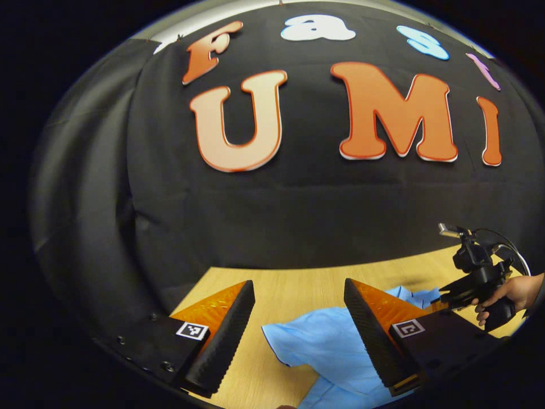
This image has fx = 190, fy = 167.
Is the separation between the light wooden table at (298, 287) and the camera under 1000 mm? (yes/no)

yes

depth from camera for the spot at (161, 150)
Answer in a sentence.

The distance between the lens and the spot at (161, 150) is 572 mm.

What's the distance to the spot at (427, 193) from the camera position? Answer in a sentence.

Seen from the camera, the spot at (427, 193) lies at a depth of 379 mm.

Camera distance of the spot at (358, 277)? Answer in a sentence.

Relative to the camera, the spot at (358, 277) sits at a depth of 458 mm.

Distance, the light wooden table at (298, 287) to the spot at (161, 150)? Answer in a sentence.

From the light wooden table at (298, 287) to the spot at (161, 150) it is 715 mm.

